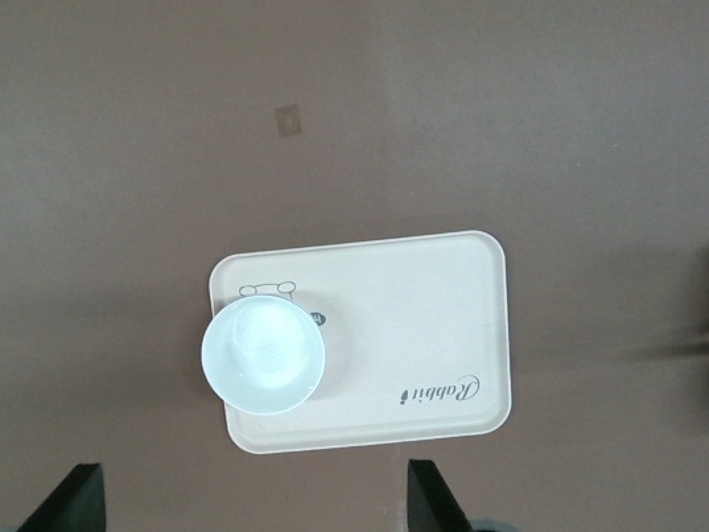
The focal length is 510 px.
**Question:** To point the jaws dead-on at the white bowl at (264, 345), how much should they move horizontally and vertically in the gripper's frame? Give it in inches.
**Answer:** Left by 0.7 in, down by 1.5 in.

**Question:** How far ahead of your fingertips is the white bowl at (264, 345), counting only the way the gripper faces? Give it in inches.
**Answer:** About 14.3 in.

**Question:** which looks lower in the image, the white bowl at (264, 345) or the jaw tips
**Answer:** The jaw tips.

